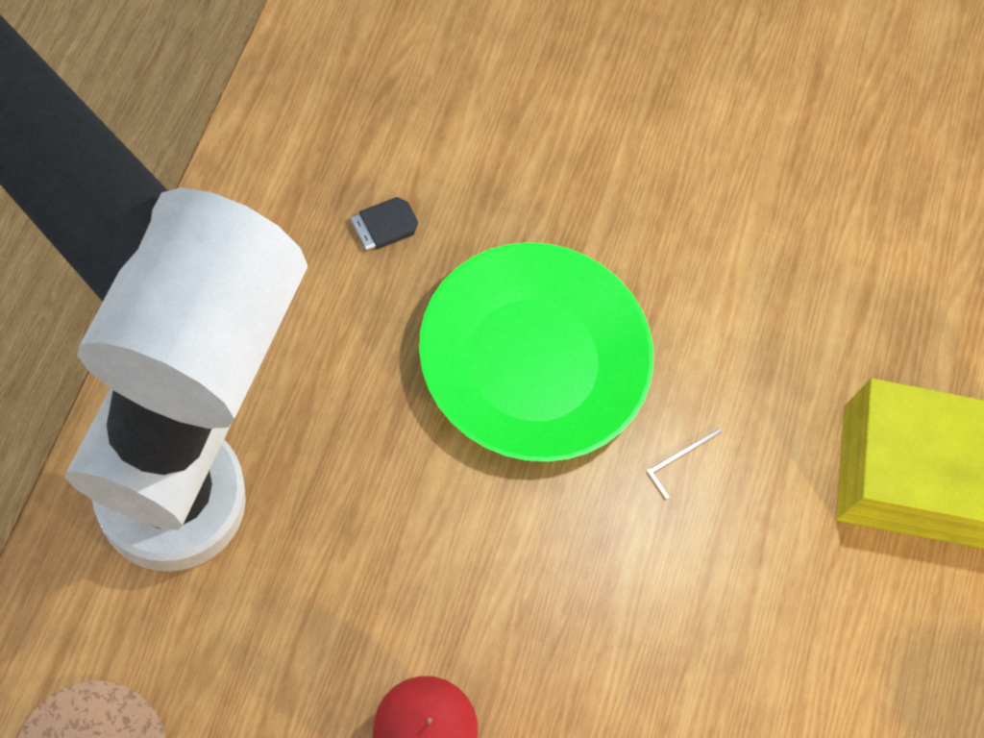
### depth from camera for point 26,46
[cm]
approx. 72.6 centimeters

### What's the length of the vector from the plate at pixel 536,352 to the plug at pixel 384,223 in cm?
approx. 14.6 centimeters

### camera-to-hex key at pixel 676,456 minus camera-to-point 233,364 in cm?
approx. 41.1 centimeters

### How far does the camera sit from point 459,364 in cm?
approx. 104.5 centimeters

### Depth estimate for the plate at pixel 536,352, please. [cm]
approx. 105.9 centimeters

### Less than 200 centimeters between the lens and the plug at pixel 384,223? Return a boolean.
true

